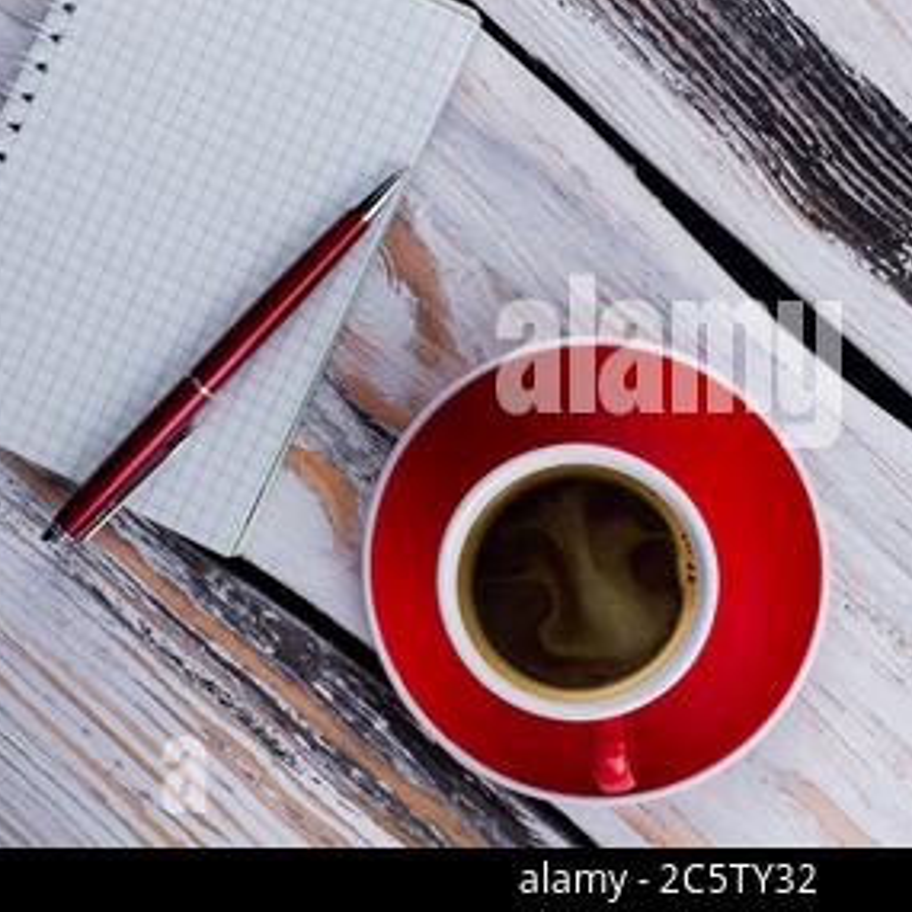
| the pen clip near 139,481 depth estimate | 59 cm |
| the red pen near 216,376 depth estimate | 58 cm |
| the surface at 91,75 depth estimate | 59 cm |
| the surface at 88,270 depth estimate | 59 cm |
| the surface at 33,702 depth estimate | 61 cm |
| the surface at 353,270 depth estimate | 59 cm |
